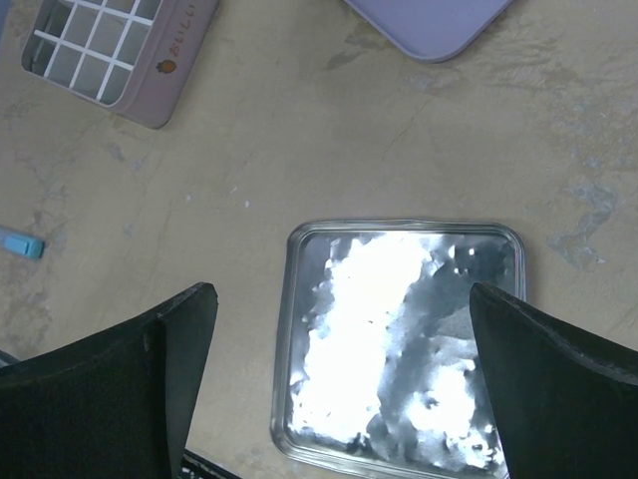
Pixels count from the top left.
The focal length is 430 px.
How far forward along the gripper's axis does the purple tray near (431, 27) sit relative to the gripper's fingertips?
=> Approximately 272 mm.
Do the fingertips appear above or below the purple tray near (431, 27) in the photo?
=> Below.
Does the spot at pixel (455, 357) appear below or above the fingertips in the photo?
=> Below.
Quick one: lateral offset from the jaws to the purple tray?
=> 69 mm to the right.
